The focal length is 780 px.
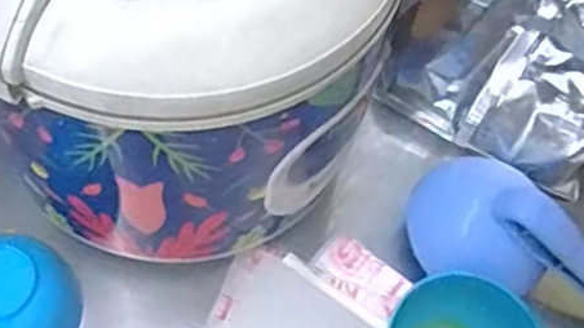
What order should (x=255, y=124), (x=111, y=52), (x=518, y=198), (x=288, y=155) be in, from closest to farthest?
1. (x=111, y=52)
2. (x=255, y=124)
3. (x=288, y=155)
4. (x=518, y=198)

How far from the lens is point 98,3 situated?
1.089 feet

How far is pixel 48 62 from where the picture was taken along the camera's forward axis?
1.097ft

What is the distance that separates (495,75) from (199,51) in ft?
0.907

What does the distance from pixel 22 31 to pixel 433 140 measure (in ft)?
1.121

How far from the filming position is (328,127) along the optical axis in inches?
16.67

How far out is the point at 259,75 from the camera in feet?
1.132

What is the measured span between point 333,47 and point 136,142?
0.339 feet

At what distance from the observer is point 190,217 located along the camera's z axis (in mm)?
440

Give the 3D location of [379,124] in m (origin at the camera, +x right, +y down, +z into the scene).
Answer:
(0.063, -0.030, 0.589)

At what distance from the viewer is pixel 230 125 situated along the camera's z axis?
1.202ft

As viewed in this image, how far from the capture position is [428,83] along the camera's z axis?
0.564 metres

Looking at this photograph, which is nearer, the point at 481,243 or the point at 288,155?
the point at 288,155

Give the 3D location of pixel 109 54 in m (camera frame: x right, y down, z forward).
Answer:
(-0.080, -0.048, 0.336)

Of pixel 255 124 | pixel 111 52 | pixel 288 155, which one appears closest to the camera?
pixel 111 52

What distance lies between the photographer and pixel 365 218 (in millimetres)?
602

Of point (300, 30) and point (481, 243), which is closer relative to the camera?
point (300, 30)

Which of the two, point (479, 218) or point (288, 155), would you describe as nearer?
point (288, 155)

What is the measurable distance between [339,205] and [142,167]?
244 millimetres

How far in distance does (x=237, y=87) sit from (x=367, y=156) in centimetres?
26.5

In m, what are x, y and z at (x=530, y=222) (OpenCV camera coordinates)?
(0.143, 0.035, 0.497)

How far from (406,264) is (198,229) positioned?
0.497ft

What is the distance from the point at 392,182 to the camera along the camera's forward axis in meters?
0.596
